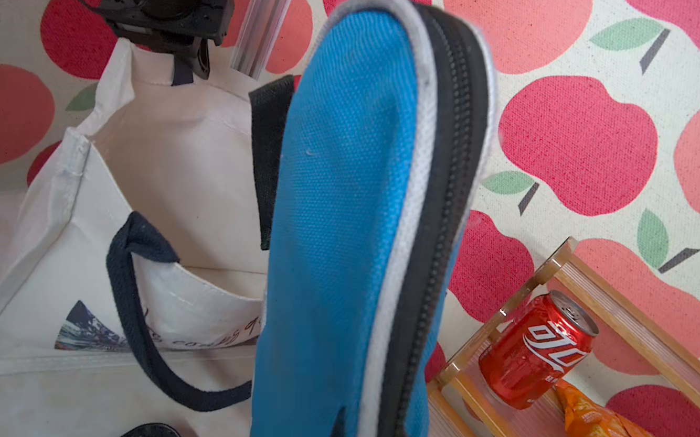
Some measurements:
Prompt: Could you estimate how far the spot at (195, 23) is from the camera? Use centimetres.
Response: 31.4 cm

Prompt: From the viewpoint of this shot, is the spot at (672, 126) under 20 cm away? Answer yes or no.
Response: no

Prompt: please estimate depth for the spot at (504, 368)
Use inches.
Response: 14.0 in

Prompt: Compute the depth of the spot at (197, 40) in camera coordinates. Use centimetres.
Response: 33.0 cm

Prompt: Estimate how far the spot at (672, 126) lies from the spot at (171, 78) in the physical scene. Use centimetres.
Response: 54.8 cm

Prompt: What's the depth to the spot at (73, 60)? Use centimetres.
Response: 45.5 cm

